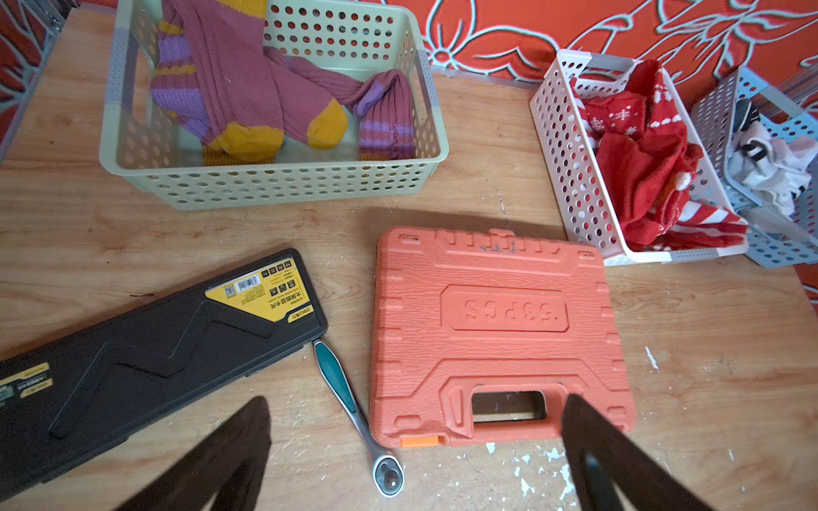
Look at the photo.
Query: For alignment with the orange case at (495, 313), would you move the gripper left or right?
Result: Right
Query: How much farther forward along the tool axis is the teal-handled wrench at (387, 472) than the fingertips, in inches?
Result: 3.2 in
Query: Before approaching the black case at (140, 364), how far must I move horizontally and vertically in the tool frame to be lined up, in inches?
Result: Left 8.8 in, down 3.9 in
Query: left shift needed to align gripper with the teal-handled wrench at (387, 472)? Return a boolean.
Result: True
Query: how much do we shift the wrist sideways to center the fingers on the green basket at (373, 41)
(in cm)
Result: Left 5.3 cm
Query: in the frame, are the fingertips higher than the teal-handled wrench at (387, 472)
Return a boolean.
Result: True
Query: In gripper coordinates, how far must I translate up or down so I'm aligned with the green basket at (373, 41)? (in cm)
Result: Up 14.4 cm
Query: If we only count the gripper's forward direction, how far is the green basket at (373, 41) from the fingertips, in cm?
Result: 39.2 cm
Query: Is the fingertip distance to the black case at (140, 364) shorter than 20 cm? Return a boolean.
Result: False
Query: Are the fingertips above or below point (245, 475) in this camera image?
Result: Above
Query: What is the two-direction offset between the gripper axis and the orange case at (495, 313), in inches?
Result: Right 3.2 in, down 3.7 in
